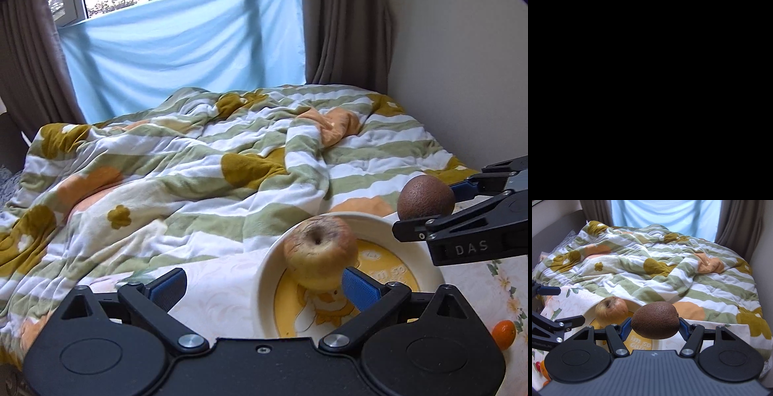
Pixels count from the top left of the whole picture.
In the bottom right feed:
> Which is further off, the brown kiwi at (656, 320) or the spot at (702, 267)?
The spot at (702, 267).
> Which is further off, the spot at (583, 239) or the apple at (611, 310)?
The spot at (583, 239).
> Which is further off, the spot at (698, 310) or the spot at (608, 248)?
The spot at (608, 248).
